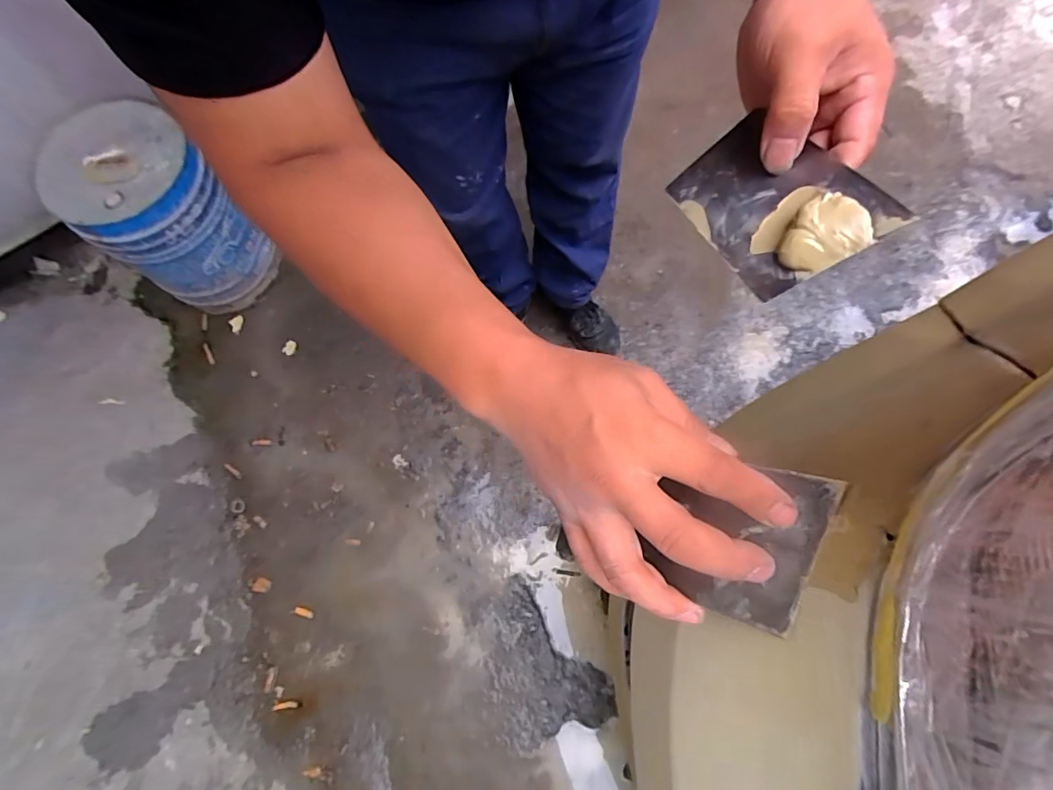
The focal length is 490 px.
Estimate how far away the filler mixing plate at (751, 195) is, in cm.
28.4
